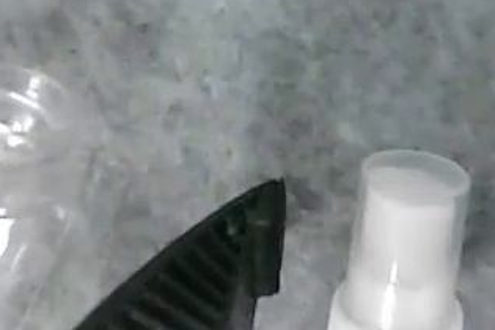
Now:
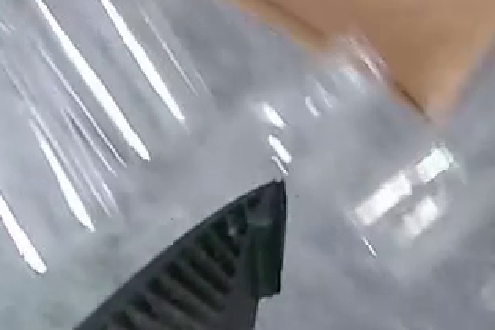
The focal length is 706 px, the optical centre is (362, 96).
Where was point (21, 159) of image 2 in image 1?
out of view
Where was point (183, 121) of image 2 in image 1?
out of view
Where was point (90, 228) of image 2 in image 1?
out of view
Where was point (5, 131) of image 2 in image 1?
out of view
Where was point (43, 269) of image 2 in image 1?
out of view
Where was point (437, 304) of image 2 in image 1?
out of view
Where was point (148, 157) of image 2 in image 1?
out of view
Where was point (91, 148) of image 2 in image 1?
out of view
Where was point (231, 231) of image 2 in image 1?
on the gripper
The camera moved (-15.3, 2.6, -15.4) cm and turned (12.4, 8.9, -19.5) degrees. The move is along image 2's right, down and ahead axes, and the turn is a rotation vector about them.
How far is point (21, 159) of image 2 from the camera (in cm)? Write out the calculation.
In image 1: out of view, so can't triangulate
Depth ≈ 26.2 cm
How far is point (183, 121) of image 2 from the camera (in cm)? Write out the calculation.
In image 1: out of view, so can't triangulate
Depth ≈ 26.2 cm
